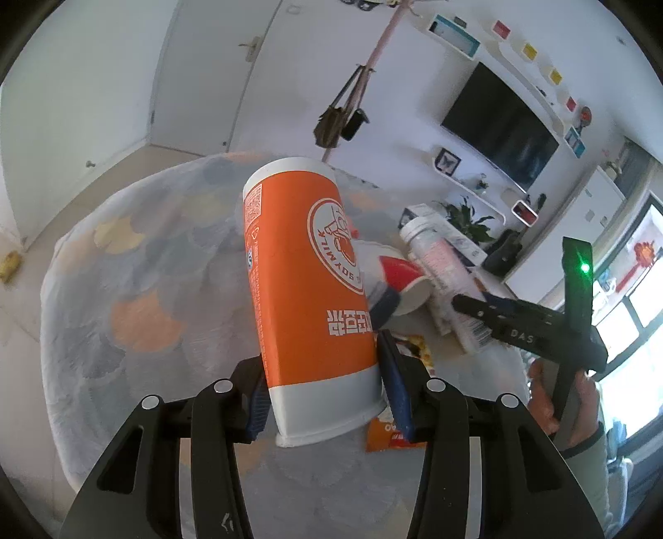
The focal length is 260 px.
Before I pick it up, is the orange paper cup wider than 20 millimeters? Return a boolean.
Answer:
true
In this image, which is closer: the round table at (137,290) or the orange paper cup?
Answer:
orange paper cup
